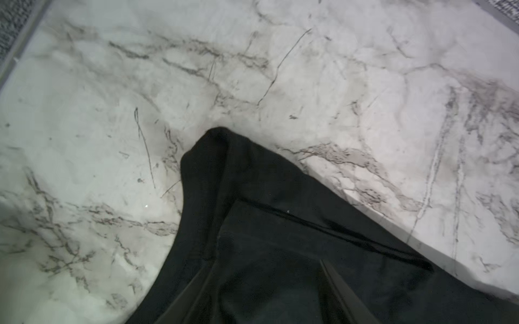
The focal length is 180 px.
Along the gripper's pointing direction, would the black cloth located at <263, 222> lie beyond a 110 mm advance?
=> no
